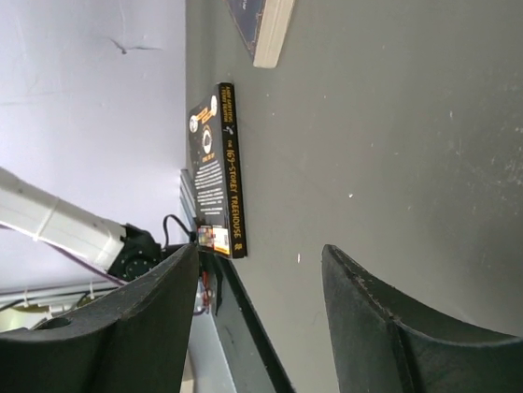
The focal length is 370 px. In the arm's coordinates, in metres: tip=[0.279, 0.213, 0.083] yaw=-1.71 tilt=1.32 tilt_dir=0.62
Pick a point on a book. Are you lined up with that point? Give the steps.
Book: at (260, 0)
Where the gripper would land, going straight down: (399, 241)
Error right in the picture ≈ -0.121 m
Error up in the picture ≈ 0.154 m
Picture right, in the arm's axes = (cos(yaw), sin(yaw)) = (cos(-1.71), sin(-1.71)) = (-0.139, -0.990)
Picture up, in the arm's axes = (-sin(yaw), cos(yaw)) = (0.990, -0.139)
Move = error right × picture right + error up × picture up = -0.121 × (-0.139, -0.990) + 0.154 × (0.990, -0.139) = (0.169, 0.098) m
New position = tip + move = (0.279, 0.213) + (0.169, 0.098) = (0.448, 0.311) m
Length of the move = √(0.169² + 0.098²) = 0.195 m
Lined up (within 0.02 m)? 0.195 ≥ 0.02, so no
